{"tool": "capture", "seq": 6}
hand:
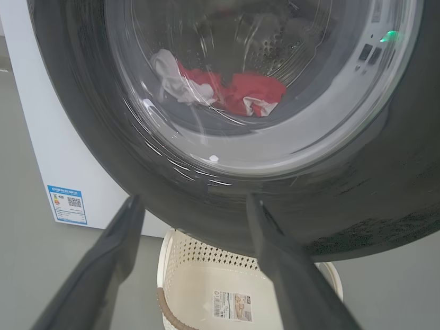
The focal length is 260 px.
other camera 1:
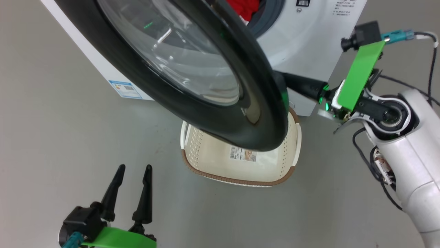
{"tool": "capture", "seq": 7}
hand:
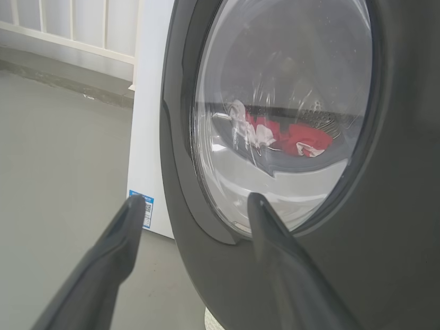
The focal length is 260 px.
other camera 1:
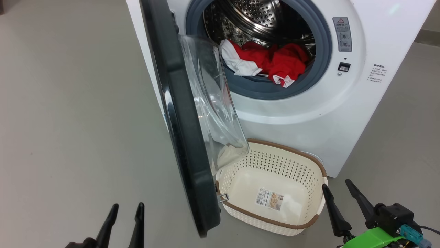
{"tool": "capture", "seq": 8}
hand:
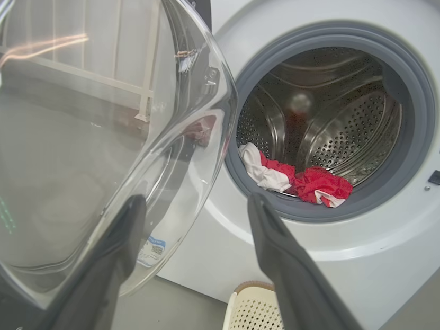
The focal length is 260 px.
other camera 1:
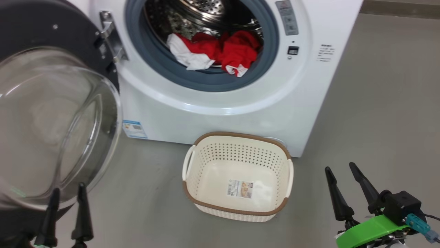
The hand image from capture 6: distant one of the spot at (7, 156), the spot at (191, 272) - the spot at (7, 156)
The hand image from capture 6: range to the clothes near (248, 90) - 45.4 centimeters
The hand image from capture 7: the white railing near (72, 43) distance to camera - 134.2 centimeters
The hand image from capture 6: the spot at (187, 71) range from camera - 44.8 centimeters
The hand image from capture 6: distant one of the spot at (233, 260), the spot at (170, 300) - the spot at (233, 260)
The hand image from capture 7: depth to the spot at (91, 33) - 130.7 centimeters
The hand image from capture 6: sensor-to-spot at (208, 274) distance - 57.1 centimeters
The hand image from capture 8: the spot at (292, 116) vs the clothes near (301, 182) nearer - the clothes near (301, 182)
